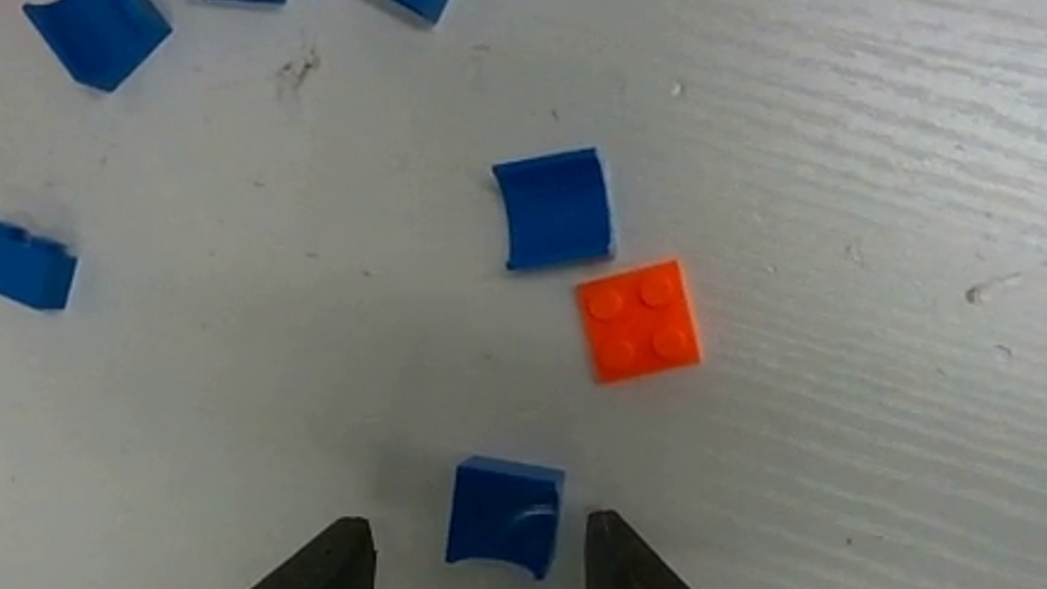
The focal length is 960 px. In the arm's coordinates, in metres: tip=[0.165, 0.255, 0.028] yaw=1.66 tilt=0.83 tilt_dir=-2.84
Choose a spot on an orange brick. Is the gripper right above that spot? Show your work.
Orange brick: at (638, 319)
Going straight down, the gripper lands at: (479, 534)
Offset right in the picture: about 0.025 m
Offset up in the picture: about 0.033 m
Picture right, in the arm's axes = (cos(yaw), sin(yaw)) = (cos(1.66), sin(1.66)) = (-0.089, 0.996)
Picture up, in the arm's axes = (-sin(yaw), cos(yaw)) = (-0.996, -0.089)
Move = offset right * picture right + offset up * picture up = 0.025 * (-0.089, 0.996) + 0.033 * (-0.996, -0.089) = (-0.035, 0.022) m
Goal = tip + move = (0.165, 0.255) + (-0.035, 0.022) = (0.130, 0.277) m
Length of the move = sqrt((-0.035)^2 + 0.022^2) = 0.041 m
Lined up (within 0.02 m)? 0.041 >= 0.02, so no
